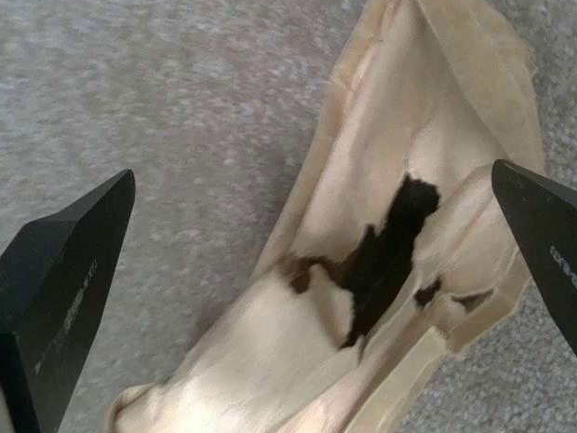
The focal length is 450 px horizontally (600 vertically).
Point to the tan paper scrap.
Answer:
[386,257]

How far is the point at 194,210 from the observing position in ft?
0.671

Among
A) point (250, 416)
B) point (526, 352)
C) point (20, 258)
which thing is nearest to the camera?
point (20, 258)

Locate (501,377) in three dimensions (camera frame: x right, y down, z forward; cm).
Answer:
(9.1, 5.1, 19.9)

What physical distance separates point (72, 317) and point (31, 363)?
0.052 ft

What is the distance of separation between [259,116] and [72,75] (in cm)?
8.9

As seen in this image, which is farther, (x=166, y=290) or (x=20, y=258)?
(x=166, y=290)

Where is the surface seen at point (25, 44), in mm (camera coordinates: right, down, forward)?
(-124, -61, 205)

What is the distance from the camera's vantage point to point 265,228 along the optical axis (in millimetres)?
202

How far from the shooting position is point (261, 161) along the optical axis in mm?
200

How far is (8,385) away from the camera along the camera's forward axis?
0.255 feet

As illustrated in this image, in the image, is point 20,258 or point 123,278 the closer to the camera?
point 20,258

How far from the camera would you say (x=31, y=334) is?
0.260ft

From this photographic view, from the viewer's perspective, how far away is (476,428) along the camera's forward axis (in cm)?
20.1

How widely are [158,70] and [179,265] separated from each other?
67mm

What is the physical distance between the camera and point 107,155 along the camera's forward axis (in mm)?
206

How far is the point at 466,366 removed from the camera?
19.9 cm

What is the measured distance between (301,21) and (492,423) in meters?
0.154
